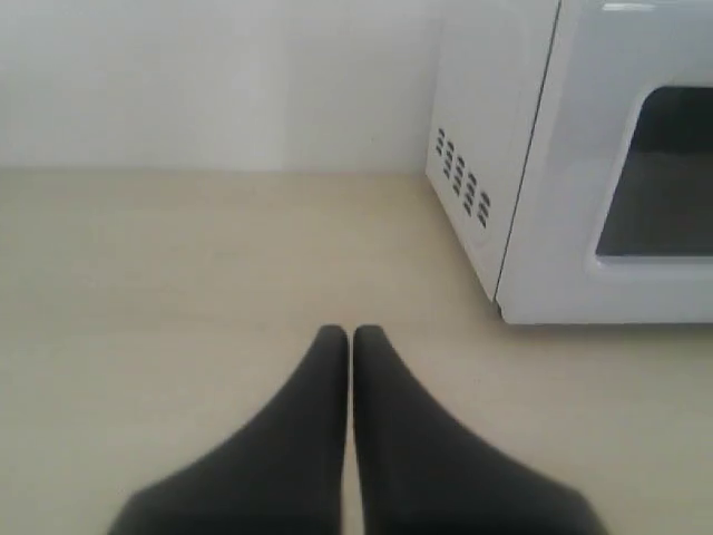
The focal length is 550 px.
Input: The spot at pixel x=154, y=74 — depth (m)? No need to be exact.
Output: Approximately 0.61 m
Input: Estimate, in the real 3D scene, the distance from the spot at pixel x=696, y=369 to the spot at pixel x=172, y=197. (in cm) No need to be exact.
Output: Approximately 52 cm
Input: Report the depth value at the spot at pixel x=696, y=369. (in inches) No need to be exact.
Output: Approximately 16 in
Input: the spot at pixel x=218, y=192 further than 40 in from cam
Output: Nope
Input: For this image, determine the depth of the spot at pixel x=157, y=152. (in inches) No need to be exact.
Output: Approximately 26 in
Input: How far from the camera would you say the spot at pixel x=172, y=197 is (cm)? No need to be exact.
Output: Approximately 62 cm
